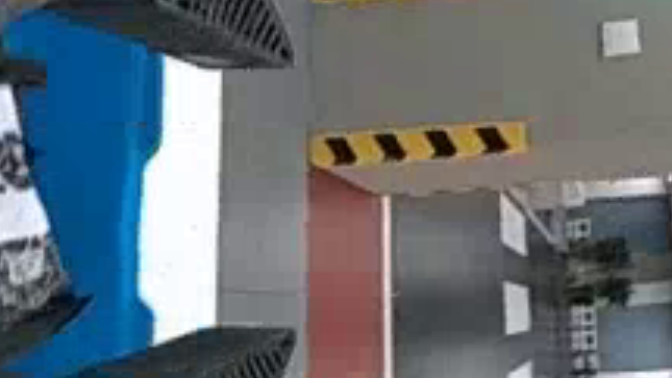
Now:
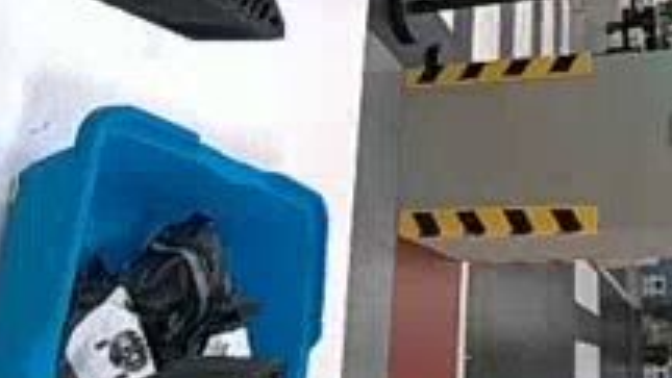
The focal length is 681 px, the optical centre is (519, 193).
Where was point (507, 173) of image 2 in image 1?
[428, 93]
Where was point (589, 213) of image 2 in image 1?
[515, 131]
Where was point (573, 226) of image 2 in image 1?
[499, 145]
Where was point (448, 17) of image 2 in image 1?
out of view
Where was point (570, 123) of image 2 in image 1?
[492, 36]
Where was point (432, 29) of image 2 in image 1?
out of view
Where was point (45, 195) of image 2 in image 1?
out of view
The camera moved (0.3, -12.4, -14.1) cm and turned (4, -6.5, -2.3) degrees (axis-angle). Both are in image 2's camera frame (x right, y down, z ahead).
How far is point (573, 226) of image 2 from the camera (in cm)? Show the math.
Match in image 1: (499, 145)
Lens distortion: small
Without the rotation = (499, 145) rotated by (-4, 6.5, 2.3) degrees = (577, 193)
Shift in y = 193 - 226 = -33 px
Pixels from centre = 193 - 193 = 0 px
Depth = (focal length · move down - pixels from centre · move ahead) / shift = (681 · (-12.4) - 0 · (-14.1)) / (-33) = (-8444.4 - 0) / (-33) = -8444.4 / (-33) = 255.9 cm
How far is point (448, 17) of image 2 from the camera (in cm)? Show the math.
Match in image 1: out of view, so can't triangulate
Estimated depth ≈ 344.4 cm
